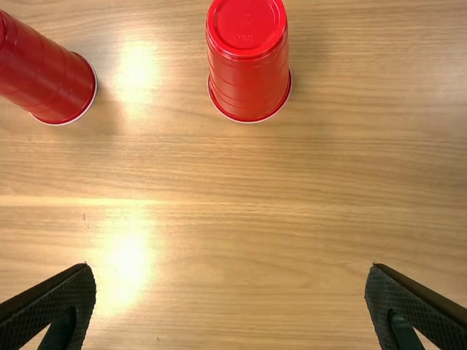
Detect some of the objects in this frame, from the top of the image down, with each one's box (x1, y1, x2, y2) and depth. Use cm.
- red plastic cup: [207, 0, 291, 122]; 24.1 cm
- red plastic cup: [0, 10, 97, 125]; 29.3 cm

